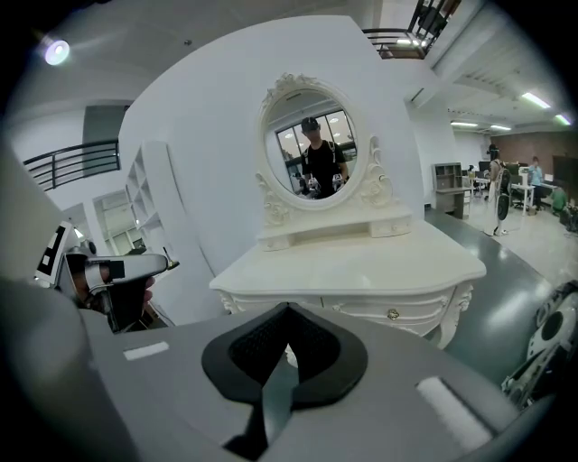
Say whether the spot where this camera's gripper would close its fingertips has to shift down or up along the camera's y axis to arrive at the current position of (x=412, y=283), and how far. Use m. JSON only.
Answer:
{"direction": "down", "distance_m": 0.063}

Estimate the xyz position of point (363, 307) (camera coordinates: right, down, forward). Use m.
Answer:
(0.204, 0.201, 0.324)

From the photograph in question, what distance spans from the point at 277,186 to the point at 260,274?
43.4cm

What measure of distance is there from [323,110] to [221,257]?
121.7cm

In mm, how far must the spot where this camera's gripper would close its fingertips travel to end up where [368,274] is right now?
320

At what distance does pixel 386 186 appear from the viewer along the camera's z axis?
495 millimetres

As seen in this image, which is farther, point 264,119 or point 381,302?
point 264,119

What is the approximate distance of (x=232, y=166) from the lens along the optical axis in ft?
2.376

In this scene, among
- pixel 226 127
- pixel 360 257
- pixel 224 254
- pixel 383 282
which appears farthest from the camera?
pixel 224 254

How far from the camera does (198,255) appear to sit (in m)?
1.136

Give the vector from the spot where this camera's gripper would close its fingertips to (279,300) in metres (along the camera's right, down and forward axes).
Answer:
(-0.026, 0.158, 0.307)

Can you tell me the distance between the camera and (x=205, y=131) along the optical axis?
693 millimetres

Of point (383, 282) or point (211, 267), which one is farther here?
point (211, 267)

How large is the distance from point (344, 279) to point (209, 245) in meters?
1.130

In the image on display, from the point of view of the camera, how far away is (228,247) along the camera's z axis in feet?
3.269

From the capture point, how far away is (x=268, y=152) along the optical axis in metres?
0.643

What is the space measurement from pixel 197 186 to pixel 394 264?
1.236 m

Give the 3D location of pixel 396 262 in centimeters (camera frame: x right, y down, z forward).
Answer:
(31.1, 8.0, 33.2)

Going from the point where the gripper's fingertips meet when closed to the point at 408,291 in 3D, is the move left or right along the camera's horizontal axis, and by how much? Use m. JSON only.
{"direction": "right", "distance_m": 0.275}

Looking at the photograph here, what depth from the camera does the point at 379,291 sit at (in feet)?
0.889

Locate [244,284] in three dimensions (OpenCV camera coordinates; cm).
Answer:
(-16.4, 18.1, 46.3)

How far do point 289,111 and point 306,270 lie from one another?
738mm

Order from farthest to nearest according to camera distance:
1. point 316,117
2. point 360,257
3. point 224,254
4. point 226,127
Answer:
point 224,254 > point 226,127 > point 316,117 > point 360,257

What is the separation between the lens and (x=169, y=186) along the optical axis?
93.1 centimetres

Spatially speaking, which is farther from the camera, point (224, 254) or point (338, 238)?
point (224, 254)

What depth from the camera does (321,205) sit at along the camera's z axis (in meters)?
0.625

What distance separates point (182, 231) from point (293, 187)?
1058 mm
